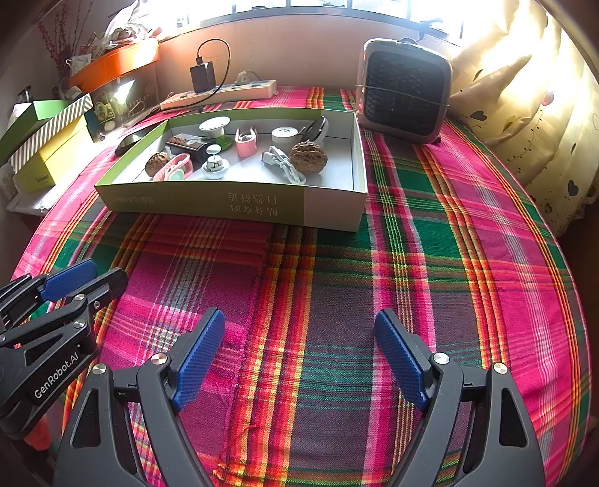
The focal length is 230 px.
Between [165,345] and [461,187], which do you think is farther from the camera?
[461,187]

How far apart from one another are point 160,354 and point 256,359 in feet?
0.169

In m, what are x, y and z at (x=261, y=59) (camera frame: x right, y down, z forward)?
(-0.088, -0.468, 0.412)

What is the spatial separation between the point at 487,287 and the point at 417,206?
0.294 ft

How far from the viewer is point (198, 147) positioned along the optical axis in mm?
195

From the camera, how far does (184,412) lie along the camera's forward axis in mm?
86

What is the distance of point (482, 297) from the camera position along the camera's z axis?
122 millimetres

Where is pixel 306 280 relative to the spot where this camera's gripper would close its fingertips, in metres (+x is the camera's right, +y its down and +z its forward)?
(0.004, -0.020, 0.005)

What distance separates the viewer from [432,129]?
218mm

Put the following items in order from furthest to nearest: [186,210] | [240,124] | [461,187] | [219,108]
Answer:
[219,108]
[240,124]
[461,187]
[186,210]

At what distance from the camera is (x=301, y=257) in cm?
14.4

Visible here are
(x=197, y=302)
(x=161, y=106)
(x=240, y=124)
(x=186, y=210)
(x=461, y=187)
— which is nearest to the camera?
(x=197, y=302)

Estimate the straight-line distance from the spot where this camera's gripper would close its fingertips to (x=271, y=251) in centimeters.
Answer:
4.4

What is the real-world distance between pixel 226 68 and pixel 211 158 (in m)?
0.477

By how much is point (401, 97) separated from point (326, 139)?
0.110 m

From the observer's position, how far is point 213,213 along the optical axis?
15.9cm

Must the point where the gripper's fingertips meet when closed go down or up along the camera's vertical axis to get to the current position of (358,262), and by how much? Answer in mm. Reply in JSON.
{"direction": "up", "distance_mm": 30}

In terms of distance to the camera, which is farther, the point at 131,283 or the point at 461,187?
the point at 461,187

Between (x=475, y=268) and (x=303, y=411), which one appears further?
(x=475, y=268)

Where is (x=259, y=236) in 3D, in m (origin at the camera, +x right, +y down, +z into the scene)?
(-0.026, -0.010, 0.155)

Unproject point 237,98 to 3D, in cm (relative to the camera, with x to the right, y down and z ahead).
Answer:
(-11.7, -29.5, 36.2)

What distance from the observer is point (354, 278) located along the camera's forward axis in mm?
135

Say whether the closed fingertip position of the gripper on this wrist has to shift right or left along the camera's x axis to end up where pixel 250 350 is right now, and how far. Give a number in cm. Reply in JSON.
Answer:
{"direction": "left", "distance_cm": 2.5}

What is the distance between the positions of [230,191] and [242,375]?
108 mm

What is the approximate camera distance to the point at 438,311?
4.71 inches

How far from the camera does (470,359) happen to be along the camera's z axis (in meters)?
0.099

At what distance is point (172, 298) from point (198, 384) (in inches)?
2.71
